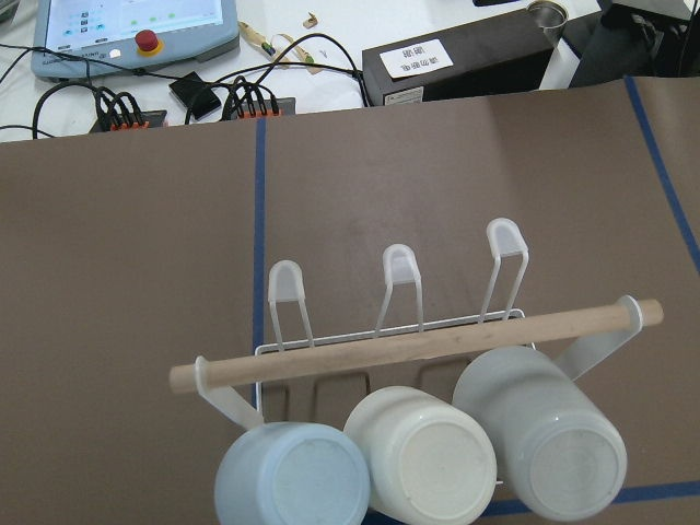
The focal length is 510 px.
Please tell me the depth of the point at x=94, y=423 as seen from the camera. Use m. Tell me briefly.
From the lens, the point at x=94, y=423 is about 0.415m away.
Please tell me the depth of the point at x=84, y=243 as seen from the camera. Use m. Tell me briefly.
From the lens, the point at x=84, y=243 is about 0.492m away.
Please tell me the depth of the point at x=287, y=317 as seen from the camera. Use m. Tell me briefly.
From the lens, the point at x=287, y=317 is about 0.448m away.
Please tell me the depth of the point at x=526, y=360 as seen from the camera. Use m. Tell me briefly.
From the lens, the point at x=526, y=360 is about 0.299m away.
